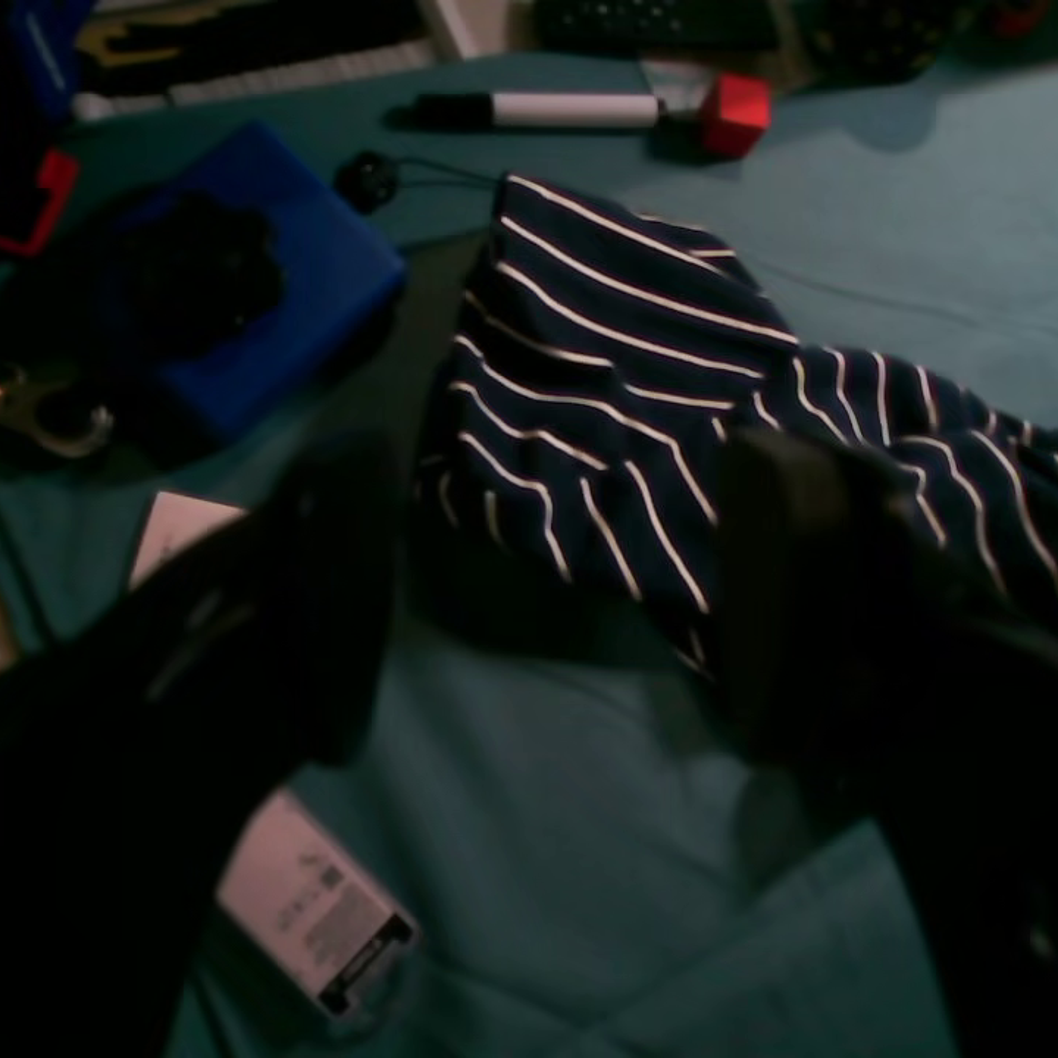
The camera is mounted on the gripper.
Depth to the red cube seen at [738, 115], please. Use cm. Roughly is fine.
approximately 44 centimeters
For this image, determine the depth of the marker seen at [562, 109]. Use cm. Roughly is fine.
approximately 43 centimeters
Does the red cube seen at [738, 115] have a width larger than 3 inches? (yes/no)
no
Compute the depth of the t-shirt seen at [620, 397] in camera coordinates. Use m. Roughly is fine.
approximately 0.38 meters
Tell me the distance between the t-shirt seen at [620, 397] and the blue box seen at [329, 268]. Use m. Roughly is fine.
approximately 0.14 meters
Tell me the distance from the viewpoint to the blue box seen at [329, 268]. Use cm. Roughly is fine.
approximately 35 centimeters
